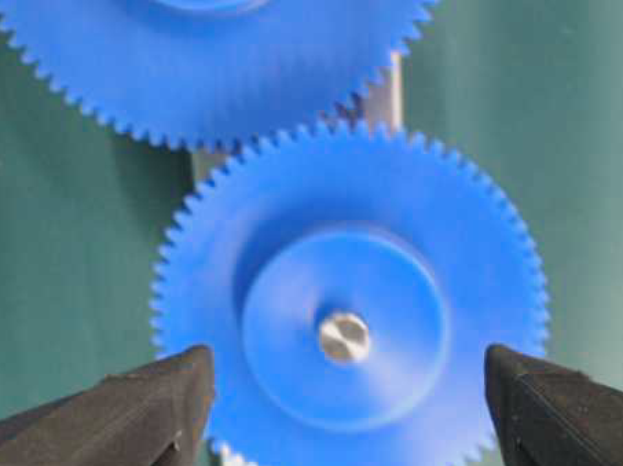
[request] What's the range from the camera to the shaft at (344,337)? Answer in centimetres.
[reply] Around 21.3 cm.
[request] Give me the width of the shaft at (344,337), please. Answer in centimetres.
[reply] About 1.2 cm across.
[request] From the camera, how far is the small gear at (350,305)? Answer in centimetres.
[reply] Roughly 21.4 cm.
